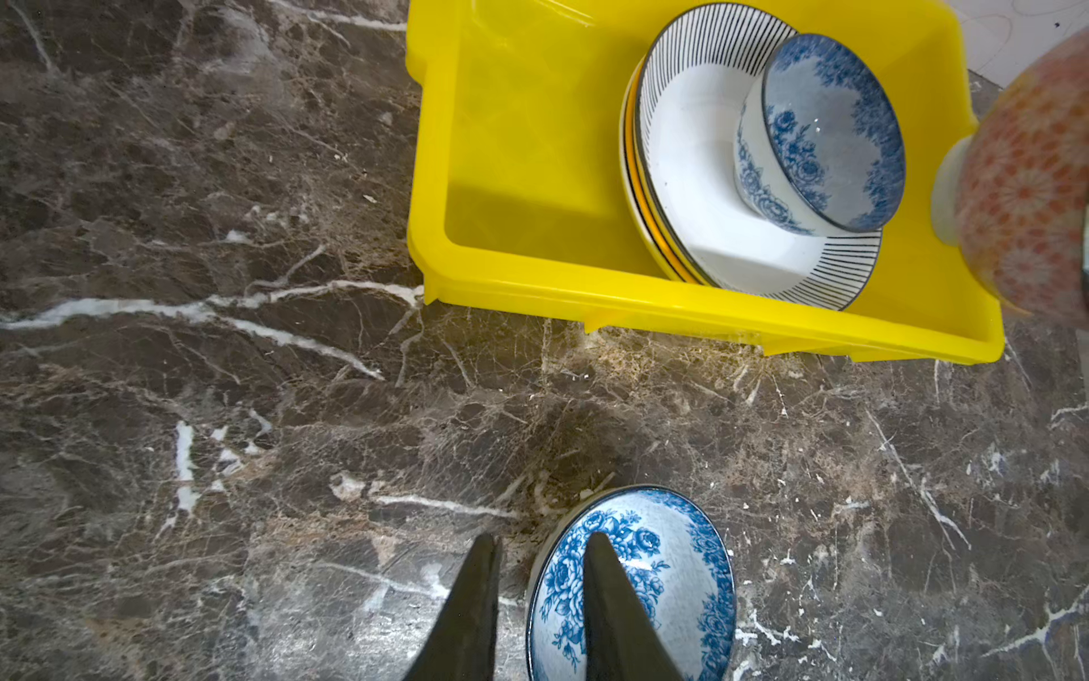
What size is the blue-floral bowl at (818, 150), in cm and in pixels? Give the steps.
True span ~ 12.0 cm
Opposite edges: (812, 234), (833, 39)
Span in pixels = sqrt((833 - 812)**2 + (234 - 39)**2) = 196 px
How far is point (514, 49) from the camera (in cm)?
26.0
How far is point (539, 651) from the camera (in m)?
0.183
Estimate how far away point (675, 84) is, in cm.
25.1
